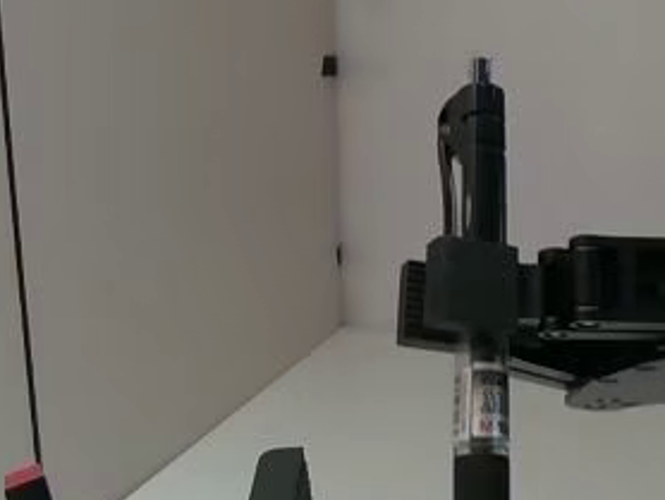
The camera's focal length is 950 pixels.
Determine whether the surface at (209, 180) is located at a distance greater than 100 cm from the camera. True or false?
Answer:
false
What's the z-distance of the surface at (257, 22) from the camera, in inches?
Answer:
approx. 28.6 in
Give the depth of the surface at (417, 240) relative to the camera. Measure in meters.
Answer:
approx. 0.871 m
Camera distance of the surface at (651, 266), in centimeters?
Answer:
approx. 18.5 cm
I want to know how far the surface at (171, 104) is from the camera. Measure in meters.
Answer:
approx. 0.640 m
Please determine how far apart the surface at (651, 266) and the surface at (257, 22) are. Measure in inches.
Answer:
approx. 22.9 in
